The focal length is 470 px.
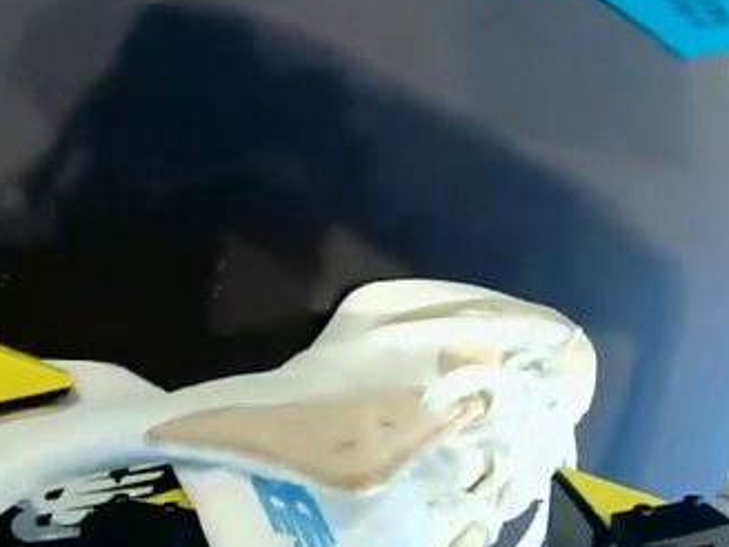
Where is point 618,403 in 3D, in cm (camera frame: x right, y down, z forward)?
(20.6, 10.5, 33.0)

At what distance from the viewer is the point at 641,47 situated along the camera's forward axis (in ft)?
1.143

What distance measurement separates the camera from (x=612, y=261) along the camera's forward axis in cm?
31.3

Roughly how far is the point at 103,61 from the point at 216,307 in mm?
107

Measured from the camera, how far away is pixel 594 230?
299 millimetres

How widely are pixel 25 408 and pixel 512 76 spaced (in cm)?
28.4

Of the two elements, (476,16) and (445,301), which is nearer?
(445,301)

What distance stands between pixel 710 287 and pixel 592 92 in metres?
0.320

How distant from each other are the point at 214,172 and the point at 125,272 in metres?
0.050

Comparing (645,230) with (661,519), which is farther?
(645,230)

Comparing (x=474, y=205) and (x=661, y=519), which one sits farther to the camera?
(x=474, y=205)

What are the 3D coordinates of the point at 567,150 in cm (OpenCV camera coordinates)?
(13.2, -8.4, 28.1)

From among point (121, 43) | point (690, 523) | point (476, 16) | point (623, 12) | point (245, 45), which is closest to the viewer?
point (690, 523)

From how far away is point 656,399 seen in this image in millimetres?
373

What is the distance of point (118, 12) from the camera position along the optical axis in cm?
14.5

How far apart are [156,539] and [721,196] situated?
655mm

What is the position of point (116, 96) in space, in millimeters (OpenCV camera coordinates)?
(-94, -67, 149)

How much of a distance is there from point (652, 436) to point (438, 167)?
0.357 metres

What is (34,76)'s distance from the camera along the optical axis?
0.131 metres

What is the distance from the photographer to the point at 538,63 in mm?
266

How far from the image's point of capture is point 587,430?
30.7 centimetres

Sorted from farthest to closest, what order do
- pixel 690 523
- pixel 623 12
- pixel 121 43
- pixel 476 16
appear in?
pixel 623 12, pixel 476 16, pixel 121 43, pixel 690 523

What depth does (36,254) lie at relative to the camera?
137 mm
